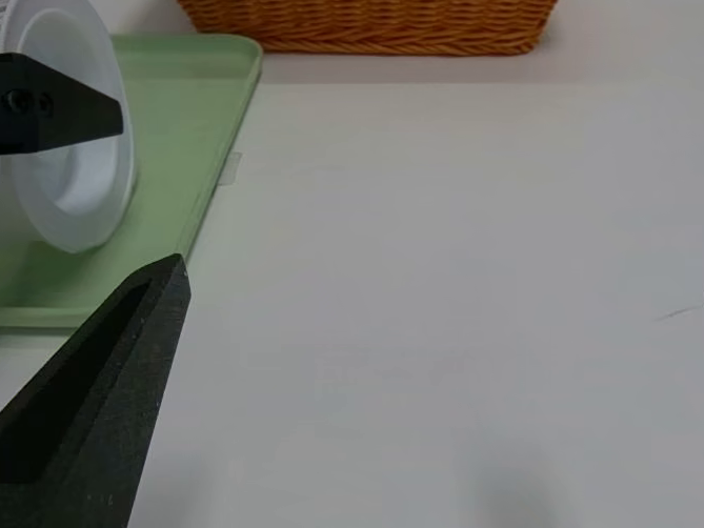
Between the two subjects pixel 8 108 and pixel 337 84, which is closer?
pixel 8 108

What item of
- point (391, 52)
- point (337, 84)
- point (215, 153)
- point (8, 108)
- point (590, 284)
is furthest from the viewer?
point (391, 52)

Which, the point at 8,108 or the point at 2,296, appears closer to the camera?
the point at 8,108

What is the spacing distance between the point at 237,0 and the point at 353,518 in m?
0.346

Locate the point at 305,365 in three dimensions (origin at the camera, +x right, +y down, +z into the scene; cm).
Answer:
(-1.7, 3.7, 24.9)

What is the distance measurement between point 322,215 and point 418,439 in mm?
134

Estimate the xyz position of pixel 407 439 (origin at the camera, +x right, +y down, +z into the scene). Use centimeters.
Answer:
(1.8, 5.8, 22.2)

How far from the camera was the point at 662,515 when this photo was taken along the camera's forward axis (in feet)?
0.641

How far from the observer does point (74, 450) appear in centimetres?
7.5

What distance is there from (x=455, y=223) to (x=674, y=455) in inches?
5.60

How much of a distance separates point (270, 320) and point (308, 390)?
40 millimetres

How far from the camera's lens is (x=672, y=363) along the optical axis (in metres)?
0.243

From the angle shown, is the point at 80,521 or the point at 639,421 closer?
the point at 80,521

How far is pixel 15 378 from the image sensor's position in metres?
0.250

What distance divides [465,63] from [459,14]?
3.3 centimetres

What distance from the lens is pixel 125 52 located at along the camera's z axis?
1.537 ft

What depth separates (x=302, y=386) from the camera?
0.241 meters

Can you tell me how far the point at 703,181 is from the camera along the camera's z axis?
0.335m

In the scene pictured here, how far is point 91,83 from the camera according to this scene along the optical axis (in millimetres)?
301

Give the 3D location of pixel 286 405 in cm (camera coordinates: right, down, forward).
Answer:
(-2.2, 4.9, 23.6)

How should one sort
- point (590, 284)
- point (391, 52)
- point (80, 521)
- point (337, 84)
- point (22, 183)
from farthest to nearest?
1. point (391, 52)
2. point (337, 84)
3. point (590, 284)
4. point (22, 183)
5. point (80, 521)

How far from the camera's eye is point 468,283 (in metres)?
0.281
